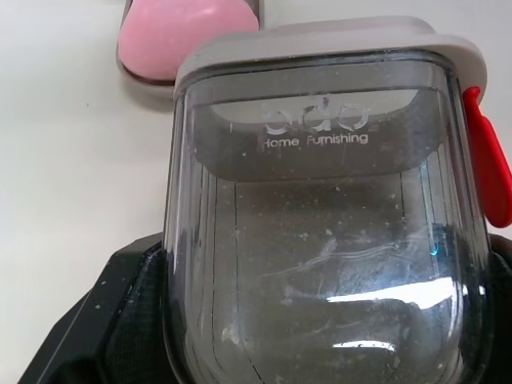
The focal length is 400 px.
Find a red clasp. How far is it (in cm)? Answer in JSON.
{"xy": [492, 167], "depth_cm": 9.0}
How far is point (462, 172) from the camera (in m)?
0.082
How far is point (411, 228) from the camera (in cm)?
7.8
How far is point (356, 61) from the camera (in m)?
0.086
